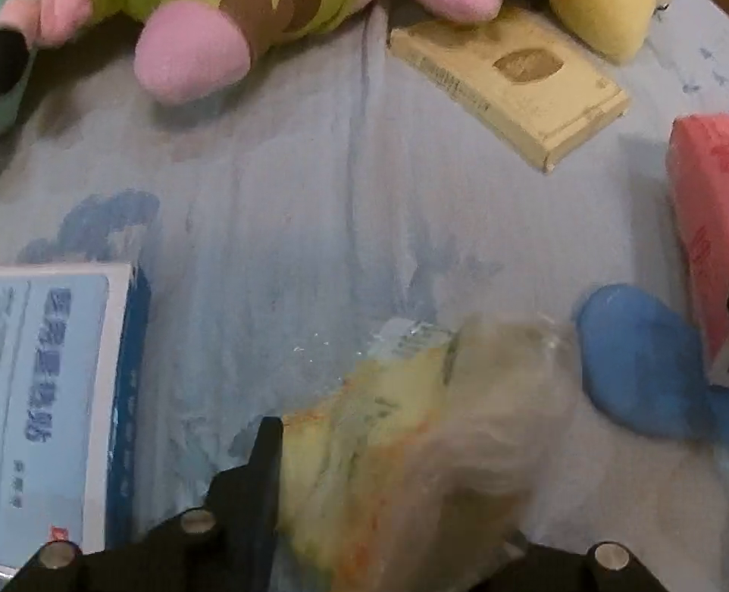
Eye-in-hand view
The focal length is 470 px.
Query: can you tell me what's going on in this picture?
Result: a black gripper is at a crinkly clear and yellow plastic packet on a pale blue cloth-like surface, with a few boxes, a blue object and some plush toys around it.
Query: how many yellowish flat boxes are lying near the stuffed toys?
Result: just one
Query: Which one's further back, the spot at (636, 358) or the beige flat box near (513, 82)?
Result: The beige flat box near (513, 82).
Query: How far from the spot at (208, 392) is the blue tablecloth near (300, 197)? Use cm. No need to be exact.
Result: 8 cm.
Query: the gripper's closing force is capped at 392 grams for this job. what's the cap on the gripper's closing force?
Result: it's capped at 392 grams.
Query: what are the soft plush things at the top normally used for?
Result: playing with or cuddling
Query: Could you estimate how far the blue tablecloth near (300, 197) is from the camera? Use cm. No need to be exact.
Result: 17 cm.
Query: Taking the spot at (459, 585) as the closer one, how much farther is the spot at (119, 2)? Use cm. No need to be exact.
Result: 9 cm.
